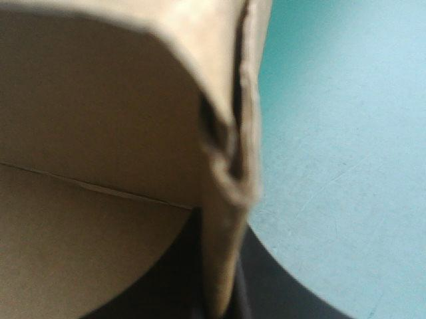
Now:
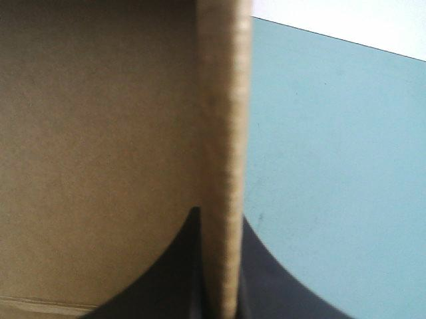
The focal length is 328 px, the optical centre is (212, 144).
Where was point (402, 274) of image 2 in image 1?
out of view
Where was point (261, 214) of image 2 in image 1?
out of view
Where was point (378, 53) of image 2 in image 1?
out of view
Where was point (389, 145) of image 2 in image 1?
out of view
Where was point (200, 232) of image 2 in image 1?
on the gripper
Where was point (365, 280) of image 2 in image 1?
out of view
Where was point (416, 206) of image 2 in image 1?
out of view
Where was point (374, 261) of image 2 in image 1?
out of view
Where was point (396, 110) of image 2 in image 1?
out of view
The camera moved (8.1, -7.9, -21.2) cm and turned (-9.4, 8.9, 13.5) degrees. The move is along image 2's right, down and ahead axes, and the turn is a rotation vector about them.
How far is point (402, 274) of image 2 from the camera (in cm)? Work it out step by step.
In image 1: out of view, so can't triangulate
Depth by eye ≈ 43.4 cm
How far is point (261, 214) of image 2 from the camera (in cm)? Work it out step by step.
In image 1: out of view, so can't triangulate
Depth by eye ≈ 46.0 cm
